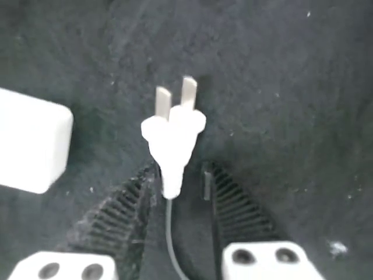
the white outlet socket at (32, 149) range from camera: 95 mm
the white two-prong plug at (173, 131) depth (from camera): 105 mm
extra camera distance pixel (200, 260) compared to pixel (329, 140): 29 mm
closer one (pixel (210, 265), pixel (296, 130)): pixel (296, 130)
